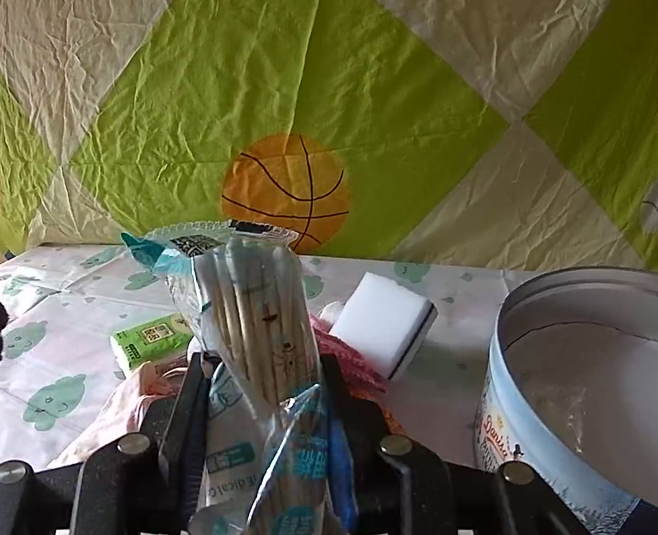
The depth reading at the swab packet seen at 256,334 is 101 mm.
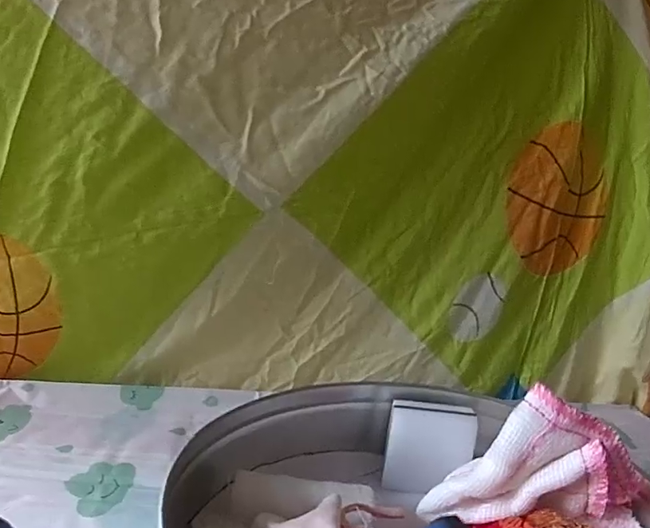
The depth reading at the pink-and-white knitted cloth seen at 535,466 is 206 mm.
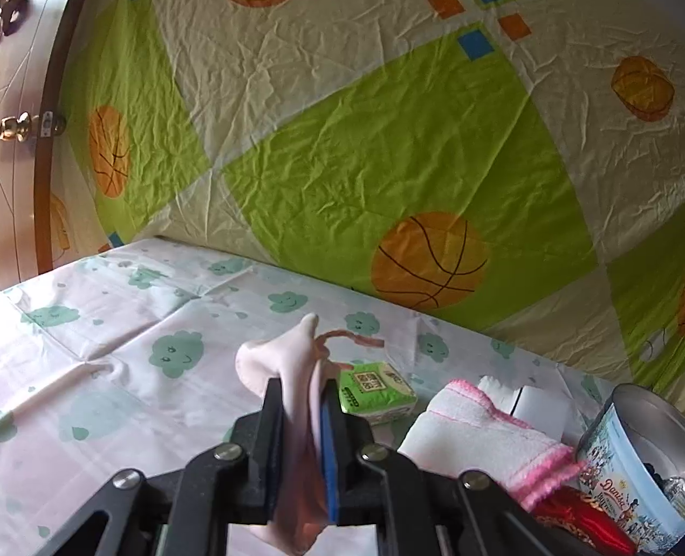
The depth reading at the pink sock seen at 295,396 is 104 mm.
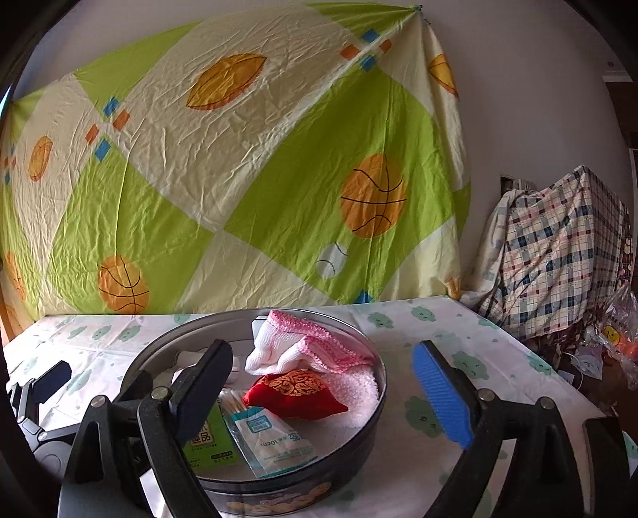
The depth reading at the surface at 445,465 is 147 mm.
